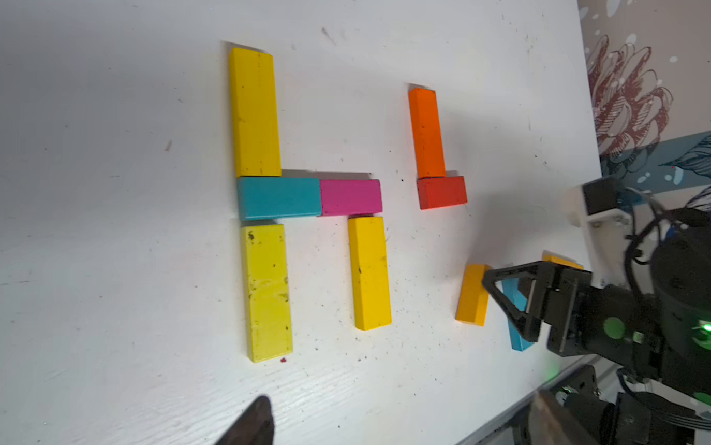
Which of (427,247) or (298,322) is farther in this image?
(427,247)

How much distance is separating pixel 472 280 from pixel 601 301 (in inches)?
5.00

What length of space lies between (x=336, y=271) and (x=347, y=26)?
0.215 m

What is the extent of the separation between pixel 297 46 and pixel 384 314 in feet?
0.748

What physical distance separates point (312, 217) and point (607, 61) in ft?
2.198

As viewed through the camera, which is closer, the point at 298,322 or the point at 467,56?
the point at 298,322

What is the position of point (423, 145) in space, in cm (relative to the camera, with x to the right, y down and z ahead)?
(7.1, -7.4, 34.7)

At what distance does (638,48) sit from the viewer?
56.1cm

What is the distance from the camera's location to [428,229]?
0.357 meters

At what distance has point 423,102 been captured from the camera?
1.156 feet

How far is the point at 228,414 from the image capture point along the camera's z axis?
0.253 meters

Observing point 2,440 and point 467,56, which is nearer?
point 2,440

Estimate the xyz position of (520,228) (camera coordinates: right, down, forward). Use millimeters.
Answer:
(220, 8, 437)

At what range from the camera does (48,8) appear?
225mm

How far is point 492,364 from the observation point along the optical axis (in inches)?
15.33

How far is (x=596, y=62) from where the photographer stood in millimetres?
620

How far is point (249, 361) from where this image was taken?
262 millimetres

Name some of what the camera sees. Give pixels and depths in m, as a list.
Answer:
- long yellow block (255, 113): 0.265 m
- golden yellow block (370, 273): 0.300 m
- white worktop (65, 175): 0.223 m
- pink block (351, 197): 0.298 m
- short teal block (278, 197): 0.267 m
